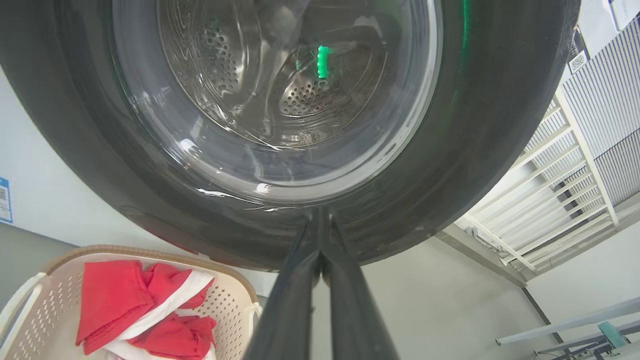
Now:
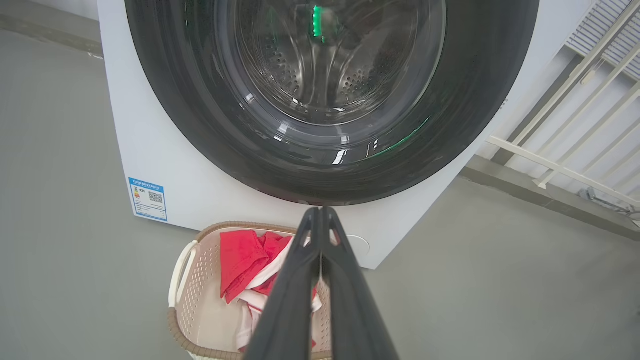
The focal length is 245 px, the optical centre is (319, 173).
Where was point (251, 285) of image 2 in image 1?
[123, 335]
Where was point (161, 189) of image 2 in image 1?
[5, 182]
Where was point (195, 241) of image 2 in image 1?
[42, 273]
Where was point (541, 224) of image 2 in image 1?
[434, 254]
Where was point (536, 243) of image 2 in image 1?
[429, 273]
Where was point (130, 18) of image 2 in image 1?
out of view
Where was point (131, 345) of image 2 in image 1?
out of view
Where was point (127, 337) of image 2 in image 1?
out of view
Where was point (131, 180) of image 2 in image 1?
out of view
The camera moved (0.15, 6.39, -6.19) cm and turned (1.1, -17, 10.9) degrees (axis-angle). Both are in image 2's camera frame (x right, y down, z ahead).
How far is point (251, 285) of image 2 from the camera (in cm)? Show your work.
Match in image 1: (123, 335)
Lens distortion: too large to triangulate
Estimated depth ≈ 41.4 cm
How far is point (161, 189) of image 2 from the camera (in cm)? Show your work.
Match in image 1: (5, 182)
Lens distortion: too large to triangulate
Estimated depth ≈ 49.5 cm
